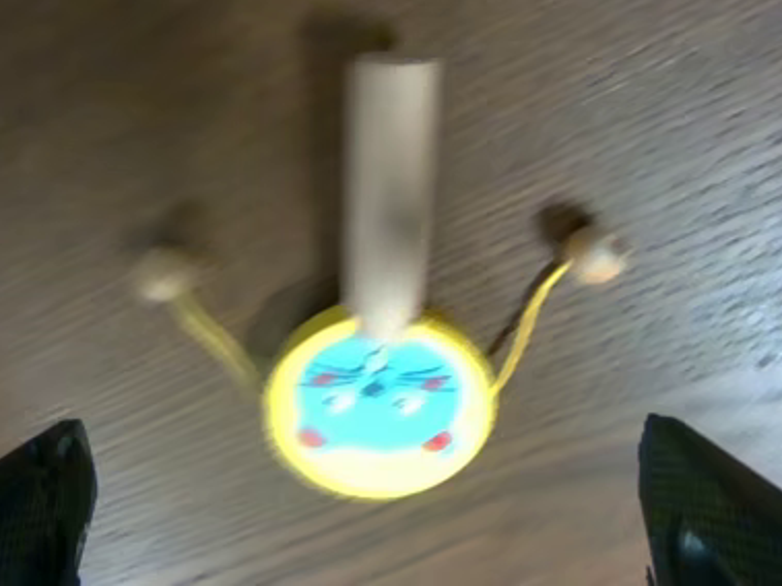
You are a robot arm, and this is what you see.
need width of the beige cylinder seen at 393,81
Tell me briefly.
About 1.8 cm across.
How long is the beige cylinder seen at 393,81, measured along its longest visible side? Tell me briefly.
It's 5.7 cm long.
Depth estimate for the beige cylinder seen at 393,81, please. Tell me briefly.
Maybe 12.8 cm.
